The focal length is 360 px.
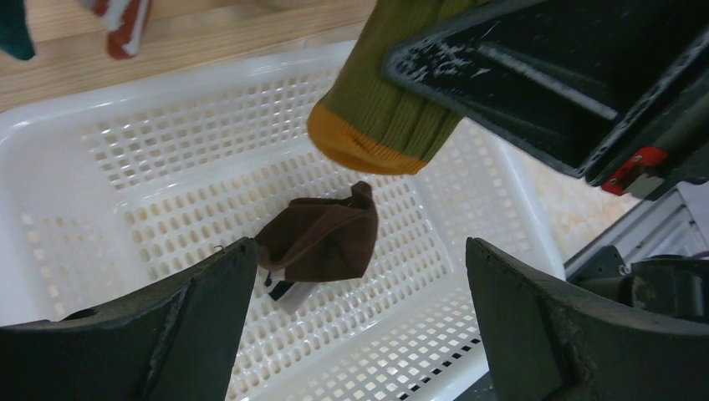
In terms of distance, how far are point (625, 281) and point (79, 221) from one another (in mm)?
498

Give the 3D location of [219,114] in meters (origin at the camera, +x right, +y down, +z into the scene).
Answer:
(-0.101, -0.062, 0.259)

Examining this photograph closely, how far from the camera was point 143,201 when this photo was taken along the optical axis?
288 mm

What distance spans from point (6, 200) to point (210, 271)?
6.10 inches

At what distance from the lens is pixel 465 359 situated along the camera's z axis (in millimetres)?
263

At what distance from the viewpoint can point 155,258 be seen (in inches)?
11.11

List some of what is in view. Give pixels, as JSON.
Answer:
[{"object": "brown sock", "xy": [322, 242]}]

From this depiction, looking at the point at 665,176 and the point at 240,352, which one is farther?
the point at 240,352

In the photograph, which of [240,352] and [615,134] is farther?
[240,352]

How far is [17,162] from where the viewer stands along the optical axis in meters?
0.19

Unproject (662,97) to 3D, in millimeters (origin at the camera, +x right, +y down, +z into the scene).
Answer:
(83, -28, 97)

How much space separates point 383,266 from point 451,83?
0.825ft

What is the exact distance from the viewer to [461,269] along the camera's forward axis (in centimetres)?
38.0

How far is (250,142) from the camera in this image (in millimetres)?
309

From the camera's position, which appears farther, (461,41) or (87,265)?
(87,265)

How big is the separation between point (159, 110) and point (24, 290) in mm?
119

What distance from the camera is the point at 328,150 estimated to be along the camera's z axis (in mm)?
167

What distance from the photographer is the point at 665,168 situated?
0.346 feet
